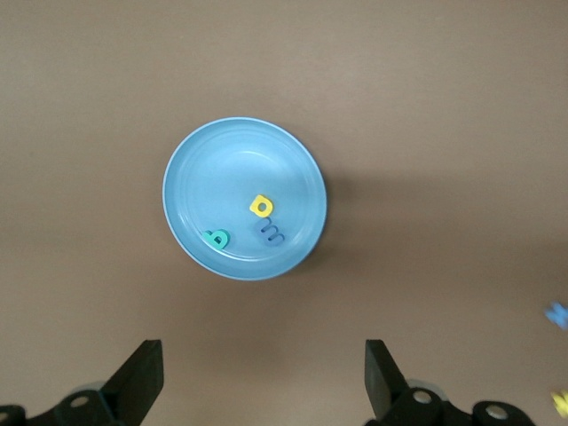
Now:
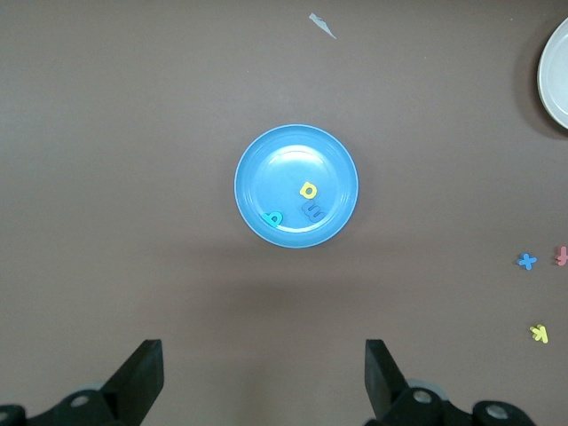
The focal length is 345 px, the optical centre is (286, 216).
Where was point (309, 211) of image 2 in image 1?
[263, 233]
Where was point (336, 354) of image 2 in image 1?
[298, 401]
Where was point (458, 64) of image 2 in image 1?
[488, 25]
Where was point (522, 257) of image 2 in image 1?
[551, 308]
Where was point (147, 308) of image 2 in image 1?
[75, 333]
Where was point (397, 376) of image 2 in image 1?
on the gripper
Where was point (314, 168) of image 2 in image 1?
[269, 176]
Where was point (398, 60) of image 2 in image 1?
[394, 20]
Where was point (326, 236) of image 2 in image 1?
[282, 267]
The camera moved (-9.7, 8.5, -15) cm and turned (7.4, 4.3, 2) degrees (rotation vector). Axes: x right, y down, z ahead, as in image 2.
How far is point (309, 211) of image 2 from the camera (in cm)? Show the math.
Match in image 1: (263, 233)
Lens distortion: small
With the camera's turn undone = (263, 233) rotated by (-7.4, -4.3, -2) degrees = (238, 280)
Parallax in x = 238 − 309 = -71 px
Pixels from centre = 238 − 286 = -48 px
Depth = (focal length × move right − pixels from centre × move ahead) / parallax = (345 × (-9.7) − (-48) × (-15)) / (-71) = (-3346.5 − 720) / (-71) = -4066.5 / (-71) = 57.3 cm
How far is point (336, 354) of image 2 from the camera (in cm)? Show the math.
Match in image 1: (298, 401)
Lens distortion: small
With the camera's turn undone = (298, 401) rotated by (-7.4, -4.3, -2) degrees = (280, 463)
Parallax in y = 463 − 354 = 109 px
Pixels from centre = 463 − 216 = 247 px
Depth = (focal length × move down − pixels from centre × move ahead) / parallax = (345 × 8.5 − 247 × (-15)) / 109 = (2932.5 − (-3705)) / 109 = 6637.5 / 109 = 60.9 cm
